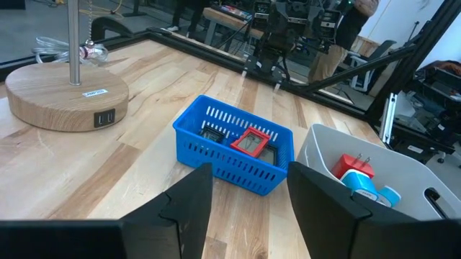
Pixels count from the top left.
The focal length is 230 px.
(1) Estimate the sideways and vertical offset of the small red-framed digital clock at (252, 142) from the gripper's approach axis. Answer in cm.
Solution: right by 1.7 centimeters / down by 6.8 centimeters
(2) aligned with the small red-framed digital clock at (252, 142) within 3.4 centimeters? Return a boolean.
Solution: false
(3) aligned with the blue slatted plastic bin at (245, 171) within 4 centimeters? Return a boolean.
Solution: false
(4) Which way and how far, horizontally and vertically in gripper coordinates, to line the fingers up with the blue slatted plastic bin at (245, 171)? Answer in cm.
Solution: right by 0.6 centimeters / down by 8.6 centimeters
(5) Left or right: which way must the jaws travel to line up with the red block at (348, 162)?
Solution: right
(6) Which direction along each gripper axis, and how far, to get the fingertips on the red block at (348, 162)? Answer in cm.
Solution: right by 15.7 centimeters / down by 10.1 centimeters / forward by 20.4 centimeters
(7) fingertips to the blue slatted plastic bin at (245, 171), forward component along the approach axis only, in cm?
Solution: 15.3 centimeters
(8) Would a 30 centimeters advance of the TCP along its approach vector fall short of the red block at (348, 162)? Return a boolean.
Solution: false
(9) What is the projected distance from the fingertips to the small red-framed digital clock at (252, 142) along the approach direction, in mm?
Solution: 201 millimeters
